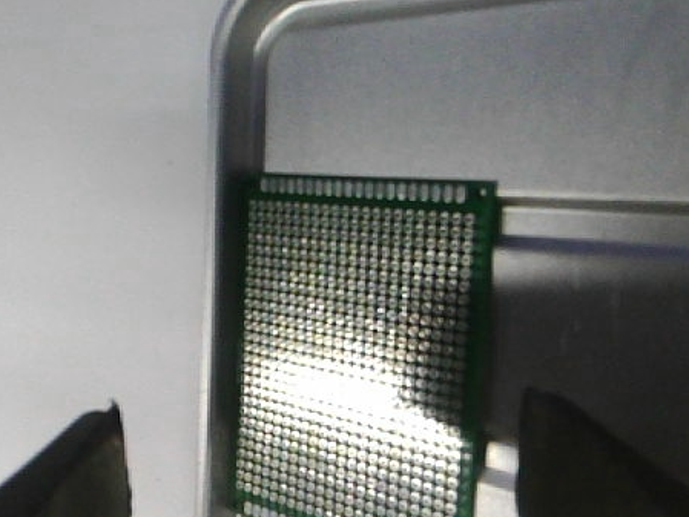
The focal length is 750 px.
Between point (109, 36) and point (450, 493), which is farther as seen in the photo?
point (109, 36)

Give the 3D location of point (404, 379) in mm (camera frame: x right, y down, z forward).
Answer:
(12, 24, 152)

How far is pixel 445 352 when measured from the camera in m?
0.15

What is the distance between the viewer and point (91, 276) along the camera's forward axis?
21.0 cm

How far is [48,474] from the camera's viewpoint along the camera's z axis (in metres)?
0.09

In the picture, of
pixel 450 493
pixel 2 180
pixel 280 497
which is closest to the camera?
pixel 450 493

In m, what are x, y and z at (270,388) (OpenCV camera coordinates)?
(-0.017, 0.030, 0.171)

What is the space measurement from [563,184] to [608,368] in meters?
0.03

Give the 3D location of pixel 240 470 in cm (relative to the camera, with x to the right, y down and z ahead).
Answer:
(-2.4, 4.9, 17.6)

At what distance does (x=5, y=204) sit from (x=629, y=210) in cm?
18.5

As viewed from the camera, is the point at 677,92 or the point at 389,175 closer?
the point at 677,92

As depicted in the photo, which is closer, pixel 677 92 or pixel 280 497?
pixel 677 92

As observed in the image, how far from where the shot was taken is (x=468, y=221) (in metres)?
0.14

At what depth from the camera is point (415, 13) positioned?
0.15m

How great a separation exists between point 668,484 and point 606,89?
6.8 cm

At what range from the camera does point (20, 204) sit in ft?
0.75

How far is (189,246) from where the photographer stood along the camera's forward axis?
0.19 metres

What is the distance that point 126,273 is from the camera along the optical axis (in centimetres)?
20.2

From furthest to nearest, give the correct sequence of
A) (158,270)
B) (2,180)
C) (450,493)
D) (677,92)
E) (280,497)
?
(2,180) > (158,270) > (280,497) > (450,493) > (677,92)

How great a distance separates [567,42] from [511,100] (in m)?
0.01

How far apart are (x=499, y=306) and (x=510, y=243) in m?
0.01

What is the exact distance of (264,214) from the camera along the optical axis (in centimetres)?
17.0
